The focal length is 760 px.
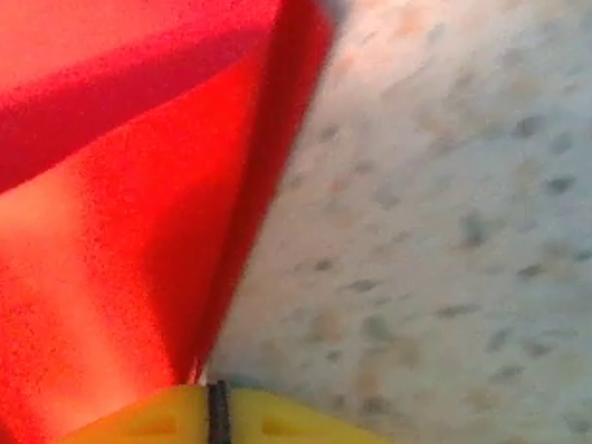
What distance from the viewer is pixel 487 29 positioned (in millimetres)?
67

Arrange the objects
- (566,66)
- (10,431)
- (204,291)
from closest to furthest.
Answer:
1. (566,66)
2. (204,291)
3. (10,431)

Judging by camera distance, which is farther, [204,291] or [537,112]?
[204,291]

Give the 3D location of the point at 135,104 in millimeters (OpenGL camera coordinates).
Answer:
(-18, 13, -84)

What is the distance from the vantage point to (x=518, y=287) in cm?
7.4

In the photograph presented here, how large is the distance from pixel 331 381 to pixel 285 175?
0.02m

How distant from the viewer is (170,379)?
0.10m

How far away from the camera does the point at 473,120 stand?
0.07 meters

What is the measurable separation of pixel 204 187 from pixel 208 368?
2.7cm

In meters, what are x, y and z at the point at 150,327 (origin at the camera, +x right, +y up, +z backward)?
(-0.018, -0.013, -0.091)

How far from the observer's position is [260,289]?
0.287 ft

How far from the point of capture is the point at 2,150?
0.10 metres

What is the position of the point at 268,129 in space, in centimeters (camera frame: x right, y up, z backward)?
(-0.3, 1.0, -7.7)

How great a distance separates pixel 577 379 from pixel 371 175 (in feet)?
0.09

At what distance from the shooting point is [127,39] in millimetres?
81

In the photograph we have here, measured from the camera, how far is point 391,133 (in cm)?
7.4

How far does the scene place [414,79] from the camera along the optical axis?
2.80 inches

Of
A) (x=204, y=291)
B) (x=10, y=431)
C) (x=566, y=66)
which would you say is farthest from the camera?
(x=10, y=431)

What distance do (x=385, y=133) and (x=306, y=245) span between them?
0.052ft

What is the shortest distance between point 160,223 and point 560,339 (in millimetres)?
41

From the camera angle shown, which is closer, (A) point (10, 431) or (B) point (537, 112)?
(B) point (537, 112)
